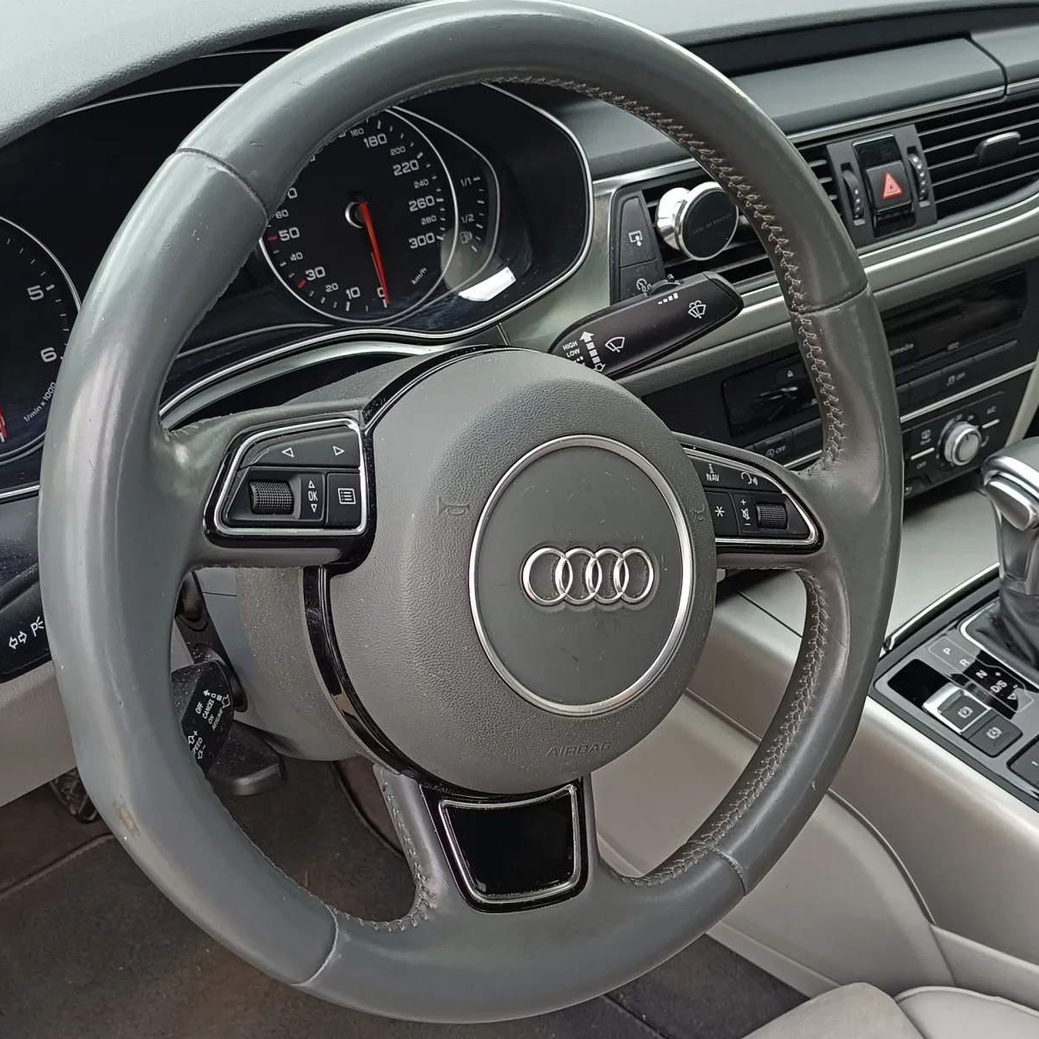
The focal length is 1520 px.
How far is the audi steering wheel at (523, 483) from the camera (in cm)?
58.9
